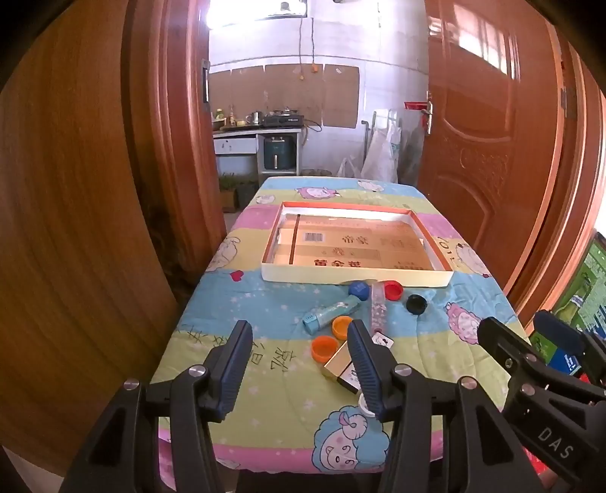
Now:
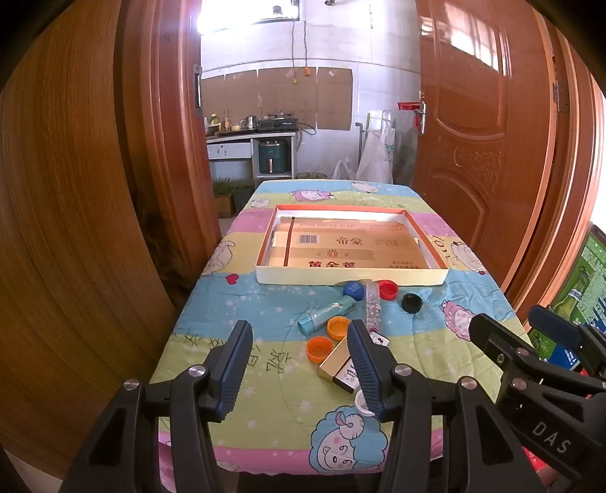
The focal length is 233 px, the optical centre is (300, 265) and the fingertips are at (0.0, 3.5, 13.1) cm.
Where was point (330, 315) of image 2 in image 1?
[335, 315]
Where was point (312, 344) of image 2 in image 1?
[317, 344]
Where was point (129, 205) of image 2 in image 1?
[134, 199]
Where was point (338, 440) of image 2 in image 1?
[341, 440]
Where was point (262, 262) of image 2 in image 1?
[267, 259]
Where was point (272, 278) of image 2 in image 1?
[277, 276]
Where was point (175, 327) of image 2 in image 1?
[179, 323]
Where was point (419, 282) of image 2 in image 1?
[423, 283]
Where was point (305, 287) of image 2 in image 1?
[311, 285]
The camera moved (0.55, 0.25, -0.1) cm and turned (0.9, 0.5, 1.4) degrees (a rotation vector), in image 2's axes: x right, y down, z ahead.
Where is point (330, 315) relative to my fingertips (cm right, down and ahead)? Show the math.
Same point in image 1: (335, 315)
Lens distortion: small
With the camera's turn undone = (335, 315) rotated by (-0.9, -0.5, -1.4) degrees = (334, 318)
Disparity in x = 334 - 330 = 4 px, too small to triangulate
Depth by eye ≈ 28.4 cm
Right of the camera ≈ 3.7 cm
Down from the camera ≈ 6.3 cm
From the fingertips = (right, down, depth) - fingertips = (3.7, 6.3, 28.4) - (0.0, 3.5, 13.1) = (3.7, 2.8, 15.3) cm
Between the fingers? no
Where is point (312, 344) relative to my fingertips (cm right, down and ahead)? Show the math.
Same point in image 1: (317, 344)
Lens distortion: small
With the camera's turn undone = (317, 344) rotated by (-0.9, -0.5, -1.4) degrees = (317, 348)
Disparity in x = 317 - 312 = 5 px, too small to triangulate
Depth by eye ≈ 24.9 cm
Right of the camera ≈ 1.3 cm
Down from the camera ≈ 8.9 cm
From the fingertips = (right, down, depth) - fingertips = (1.3, 8.9, 24.9) - (0.0, 3.5, 13.1) = (1.3, 5.4, 11.8) cm
Between the fingers? no
